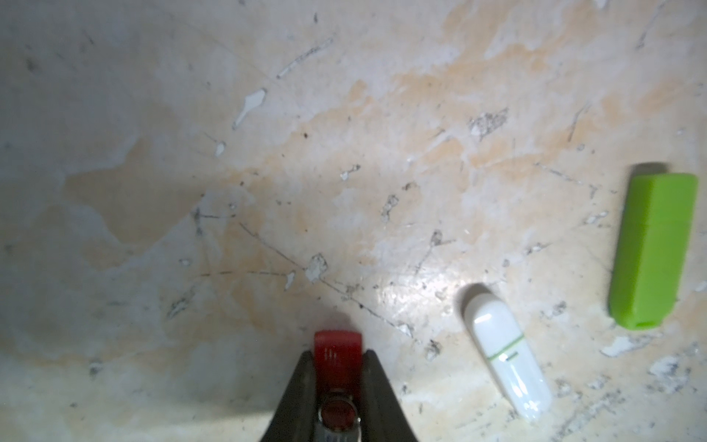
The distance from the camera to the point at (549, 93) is 83 mm.
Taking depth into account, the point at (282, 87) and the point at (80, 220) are 75 mm apart.
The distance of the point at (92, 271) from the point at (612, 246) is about 188 mm.
